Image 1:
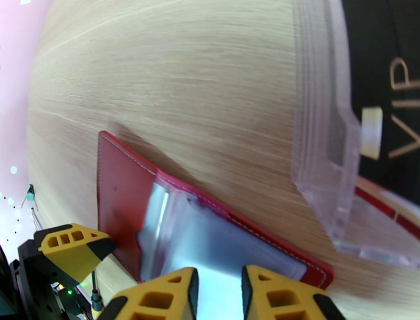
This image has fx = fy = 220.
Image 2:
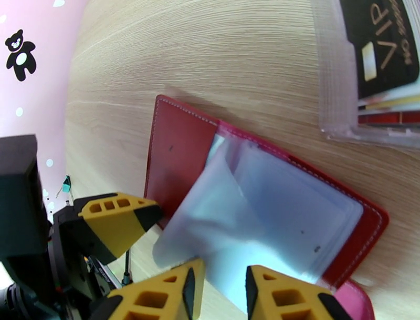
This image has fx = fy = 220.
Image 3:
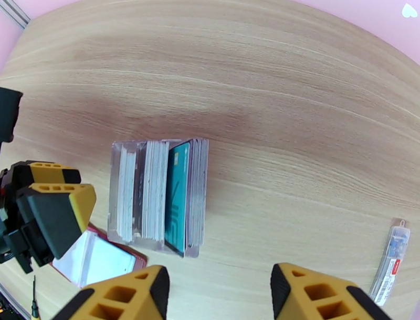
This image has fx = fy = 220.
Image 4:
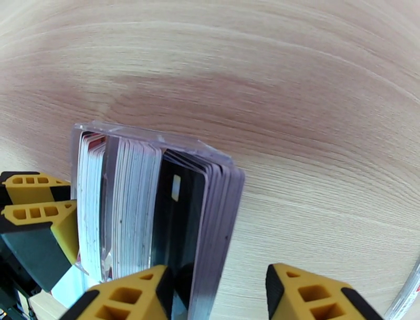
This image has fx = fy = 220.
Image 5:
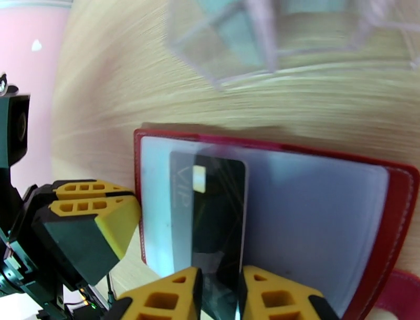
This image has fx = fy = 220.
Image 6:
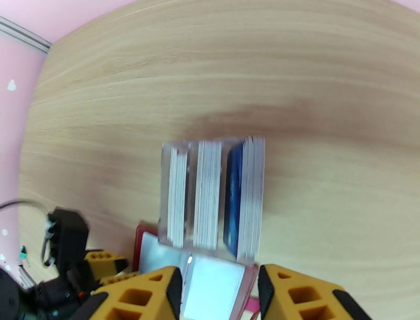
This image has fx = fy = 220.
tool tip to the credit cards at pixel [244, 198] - 72 mm.
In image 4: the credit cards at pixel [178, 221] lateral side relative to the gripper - Left.
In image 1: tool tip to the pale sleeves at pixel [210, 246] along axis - 17 mm.
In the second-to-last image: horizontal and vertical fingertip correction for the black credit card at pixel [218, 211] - 2 mm left, 23 mm up.
